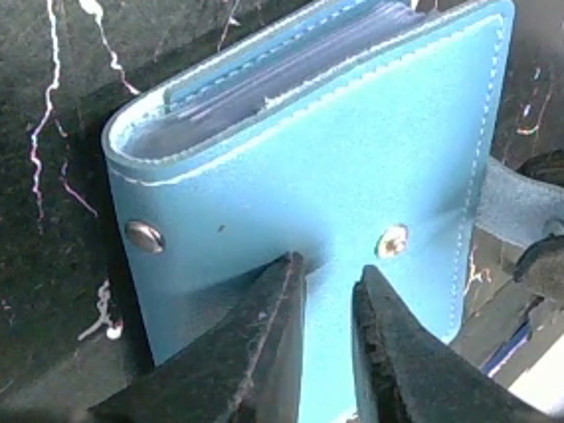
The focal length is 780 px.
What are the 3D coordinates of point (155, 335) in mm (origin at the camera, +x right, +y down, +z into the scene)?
(-22, 22, 140)

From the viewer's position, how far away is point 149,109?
0.12 metres

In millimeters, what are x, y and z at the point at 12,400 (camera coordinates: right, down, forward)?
(-45, 32, 135)

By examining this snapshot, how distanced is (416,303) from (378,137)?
0.211ft

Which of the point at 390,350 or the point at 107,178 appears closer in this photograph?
the point at 390,350

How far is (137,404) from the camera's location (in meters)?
0.08

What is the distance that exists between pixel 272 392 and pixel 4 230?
4.6 centimetres

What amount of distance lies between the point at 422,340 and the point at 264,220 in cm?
3.9

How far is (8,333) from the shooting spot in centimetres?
12.6

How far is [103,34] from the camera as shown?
108 mm

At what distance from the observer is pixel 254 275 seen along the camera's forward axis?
138 mm

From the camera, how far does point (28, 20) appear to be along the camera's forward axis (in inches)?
3.86

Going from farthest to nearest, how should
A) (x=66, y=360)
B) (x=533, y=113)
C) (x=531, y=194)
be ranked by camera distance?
(x=533, y=113) → (x=531, y=194) → (x=66, y=360)

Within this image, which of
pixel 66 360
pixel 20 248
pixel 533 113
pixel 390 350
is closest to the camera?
pixel 390 350

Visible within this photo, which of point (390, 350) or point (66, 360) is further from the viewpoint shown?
point (66, 360)

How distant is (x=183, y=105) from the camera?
120mm

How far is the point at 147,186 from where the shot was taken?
11.0 centimetres

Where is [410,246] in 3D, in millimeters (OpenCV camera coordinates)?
(28, 7, 170)

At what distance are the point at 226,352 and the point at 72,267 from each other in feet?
0.14

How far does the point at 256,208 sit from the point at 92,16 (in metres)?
0.04

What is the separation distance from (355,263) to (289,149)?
4.5cm

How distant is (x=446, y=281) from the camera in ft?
0.63

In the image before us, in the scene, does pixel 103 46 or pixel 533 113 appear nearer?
pixel 103 46
